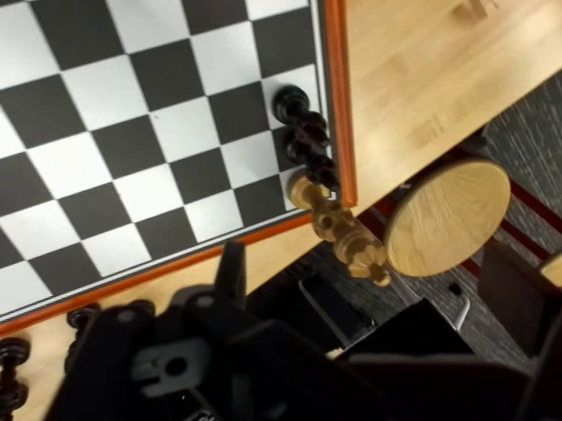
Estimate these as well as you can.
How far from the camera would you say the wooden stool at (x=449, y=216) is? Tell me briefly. Its depth is about 106.6 cm.
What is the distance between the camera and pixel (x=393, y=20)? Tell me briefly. The depth is 32.9 cm.
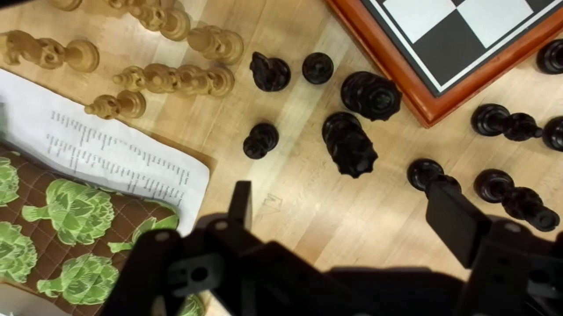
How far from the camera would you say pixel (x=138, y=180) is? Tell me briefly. Its depth is about 33.5 cm.
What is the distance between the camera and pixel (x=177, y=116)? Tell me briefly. The depth is 31.6 cm.
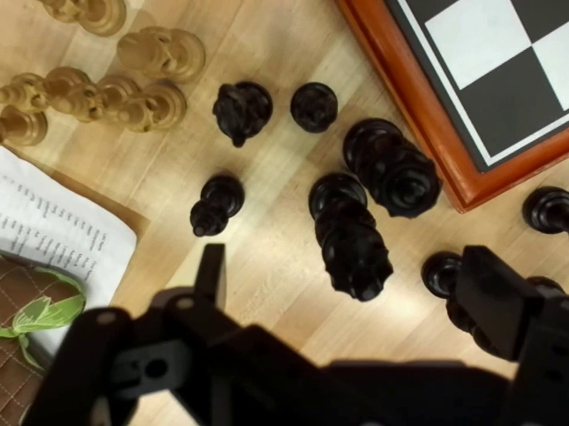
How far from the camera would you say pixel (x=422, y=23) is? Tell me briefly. Its depth is about 23.1 cm.
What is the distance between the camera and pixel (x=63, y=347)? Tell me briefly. The depth is 9.3 cm.
